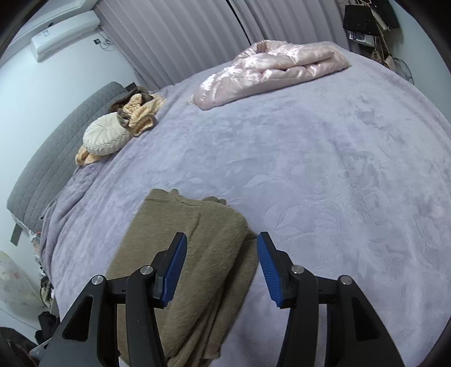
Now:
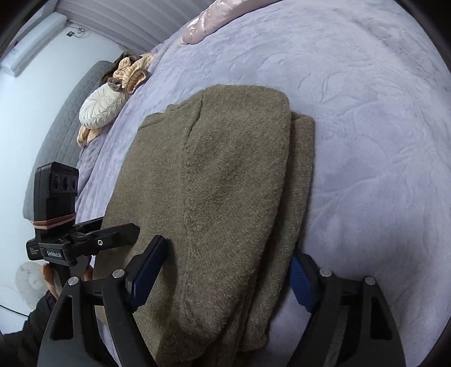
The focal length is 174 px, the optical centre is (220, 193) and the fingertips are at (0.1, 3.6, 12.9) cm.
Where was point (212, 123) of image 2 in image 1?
[206, 234]
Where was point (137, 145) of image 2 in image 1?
[145, 216]
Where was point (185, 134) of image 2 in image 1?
[186, 233]
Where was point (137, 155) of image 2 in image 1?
[145, 226]
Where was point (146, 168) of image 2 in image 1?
[150, 239]
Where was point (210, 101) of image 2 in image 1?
[206, 214]
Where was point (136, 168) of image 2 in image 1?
[143, 236]
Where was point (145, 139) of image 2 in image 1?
[152, 214]
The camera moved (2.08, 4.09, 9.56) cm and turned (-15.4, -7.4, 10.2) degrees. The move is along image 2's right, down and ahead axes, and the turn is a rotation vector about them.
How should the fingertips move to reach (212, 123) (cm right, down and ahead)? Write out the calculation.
In image 1: (206, 234)
Lens distortion: too large to triangulate
Depth by eye ≈ 11.6 cm
Right of the camera ≈ -0.6 cm
Down from the camera ≈ -4.9 cm
From the fingertips = (right, down, depth) - fingertips = (-0.6, -4.9, 11.6) - (0.1, 3.6, 12.9) = (-0.7, -8.5, -1.3) cm
If I closed now, would that point be between the fingertips? no
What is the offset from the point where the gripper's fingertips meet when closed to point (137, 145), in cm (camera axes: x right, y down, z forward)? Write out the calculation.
In image 1: (145, 216)
Lens distortion: too large to triangulate
Depth by eye ≈ 19.9 cm
Right of the camera ≈ -10.7 cm
Down from the camera ≈ -6.1 cm
From the fingertips = (right, down, depth) - fingertips = (-10.7, -6.1, 19.9) - (0.1, 3.6, 12.9) = (-10.8, -9.7, 7.0) cm
If I closed now, would that point be between the fingertips? no
